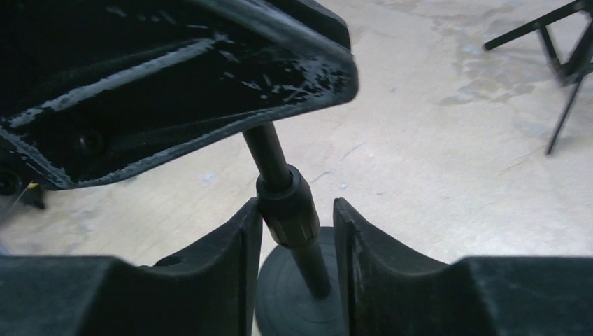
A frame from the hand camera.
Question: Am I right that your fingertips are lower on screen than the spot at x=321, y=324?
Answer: No.

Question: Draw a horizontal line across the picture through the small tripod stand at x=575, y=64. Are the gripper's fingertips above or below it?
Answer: Below.

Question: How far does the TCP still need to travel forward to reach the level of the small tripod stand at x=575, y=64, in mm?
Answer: About 169 millimetres.

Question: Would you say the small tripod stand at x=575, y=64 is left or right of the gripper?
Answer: Right.

